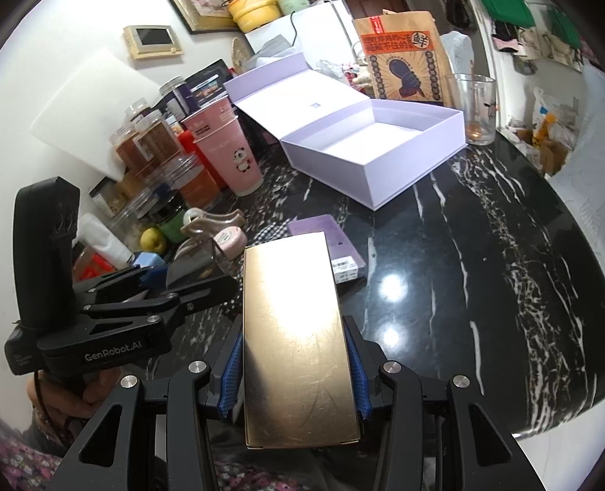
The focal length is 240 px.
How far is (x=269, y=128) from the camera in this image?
414 mm

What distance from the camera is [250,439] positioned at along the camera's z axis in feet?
0.22

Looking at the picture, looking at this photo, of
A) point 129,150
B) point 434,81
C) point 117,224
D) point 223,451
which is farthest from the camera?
point 117,224

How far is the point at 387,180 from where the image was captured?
25.4 cm

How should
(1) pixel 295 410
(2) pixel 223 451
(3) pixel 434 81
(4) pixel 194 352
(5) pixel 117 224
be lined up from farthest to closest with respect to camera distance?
(5) pixel 117 224
(3) pixel 434 81
(4) pixel 194 352
(2) pixel 223 451
(1) pixel 295 410

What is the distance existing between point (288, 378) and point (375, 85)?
51.0 centimetres

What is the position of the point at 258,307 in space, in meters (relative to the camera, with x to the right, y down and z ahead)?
(-0.020, 0.028, 0.105)

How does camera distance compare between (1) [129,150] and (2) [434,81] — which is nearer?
(2) [434,81]

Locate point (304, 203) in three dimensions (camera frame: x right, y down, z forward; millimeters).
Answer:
(3, -59, 331)

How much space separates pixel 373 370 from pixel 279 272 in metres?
0.06

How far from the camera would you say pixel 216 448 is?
0.14 m

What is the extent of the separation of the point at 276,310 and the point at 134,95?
2.086ft

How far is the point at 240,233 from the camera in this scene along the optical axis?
0.30 m

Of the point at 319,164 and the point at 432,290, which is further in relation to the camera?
the point at 319,164

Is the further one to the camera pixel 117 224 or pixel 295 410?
pixel 117 224

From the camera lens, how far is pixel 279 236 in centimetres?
26.9

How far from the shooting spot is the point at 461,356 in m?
0.13

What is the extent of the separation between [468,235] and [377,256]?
97 millimetres

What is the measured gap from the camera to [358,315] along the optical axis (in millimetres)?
187

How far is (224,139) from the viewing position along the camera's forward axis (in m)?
0.34

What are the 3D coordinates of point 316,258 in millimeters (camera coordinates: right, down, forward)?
(7, 6, 114)

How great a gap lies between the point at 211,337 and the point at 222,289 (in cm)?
10.4

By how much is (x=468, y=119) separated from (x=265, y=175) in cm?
38.4
